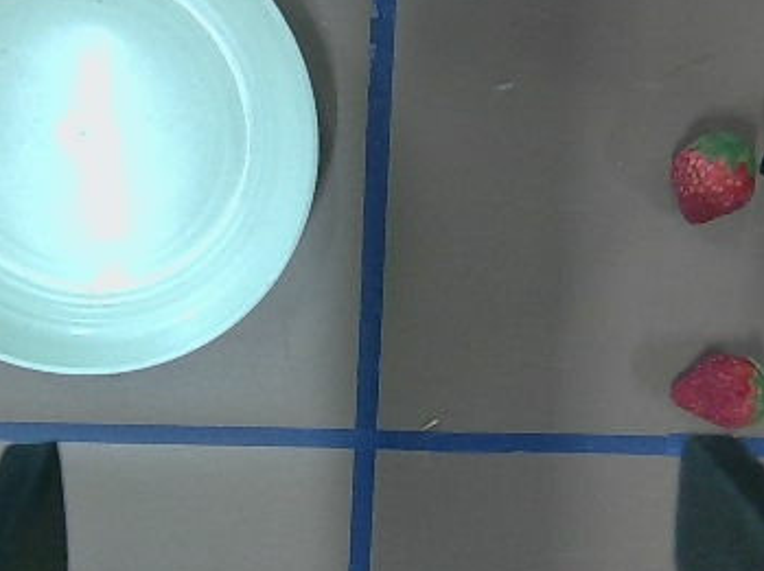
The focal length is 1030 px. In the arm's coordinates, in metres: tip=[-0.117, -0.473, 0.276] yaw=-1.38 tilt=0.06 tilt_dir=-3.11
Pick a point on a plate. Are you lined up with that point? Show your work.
Plate: pixel (71, 114)
Going straight down, the gripper lands at: (344, 127)
Offset right in the picture ≈ -0.113 m
Offset up in the picture ≈ 0.007 m
Picture right, in the arm's axes = (cos(yaw), sin(yaw)) = (cos(-1.38), sin(-1.38)) = (0.190, -0.982)
Picture up, in the arm's axes = (-sin(yaw), cos(yaw)) = (0.982, 0.190)
Move = offset right × picture right + offset up × picture up = -0.113 × (0.190, -0.982) + 0.007 × (0.982, 0.190) = (-0.015, 0.112) m
Goal = tip + move = (-0.117, -0.473) + (-0.015, 0.112) = (-0.132, -0.361) m
Length of the move = √((-0.015)² + 0.112²) = 0.113 m
Lined up (within 0.02 m)? 0.113 ≥ 0.02, so no
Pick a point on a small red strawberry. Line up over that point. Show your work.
Small red strawberry: pixel (723, 390)
Going straight down, the gripper lands at: (344, 127)
Offset right in the picture ≈ 0.159 m
Offset up in the picture ≈ -0.113 m
Picture right, in the arm's axes = (cos(yaw), sin(yaw)) = (cos(-1.38), sin(-1.38)) = (0.190, -0.982)
Picture up, in the arm's axes = (-sin(yaw), cos(yaw)) = (0.982, 0.190)
Move = offset right × picture right + offset up × picture up = 0.159 × (0.190, -0.982) + (-0.113) × (0.982, 0.190) = (-0.081, -0.178) m
Goal = tip + move = (-0.117, -0.473) + (-0.081, -0.178) = (-0.198, -0.651) m
Length of the move = √((-0.081)² + (-0.178)²) = 0.196 m
Already lined up (within 0.02 m)? 0.196 ≥ 0.02, so no
